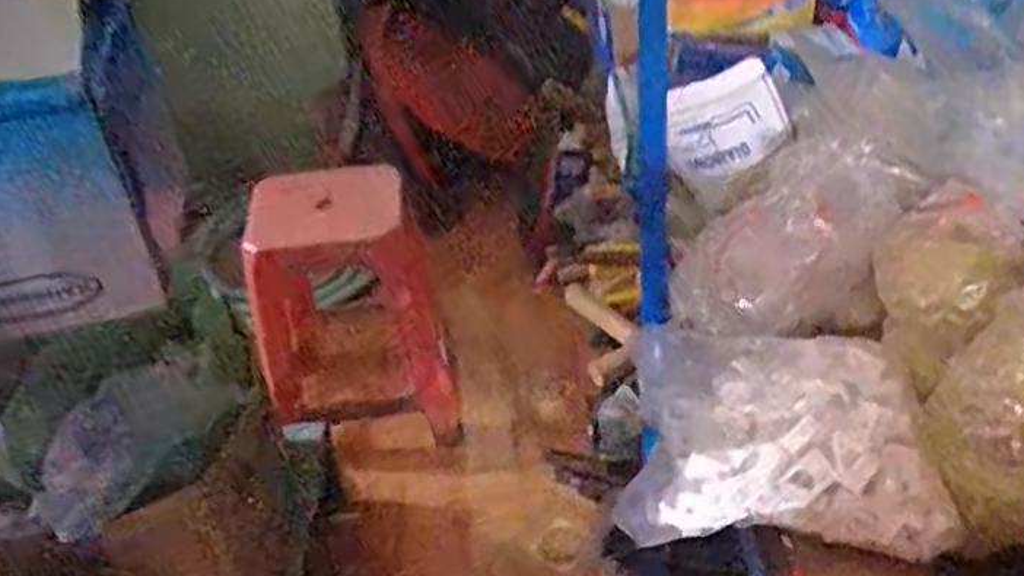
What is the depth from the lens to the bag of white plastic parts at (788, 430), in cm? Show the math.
Opposite edges: (612, 511), (965, 530)
True span across the line of sight ≈ 24.8 cm
Apparent span = √((965 - 612)² + (530 - 511)²) = 354 px
Focal length ≈ 920 px
Distance = focal length × true span / apparent span = 920 × 24.8 / 354 = 64.5 cm
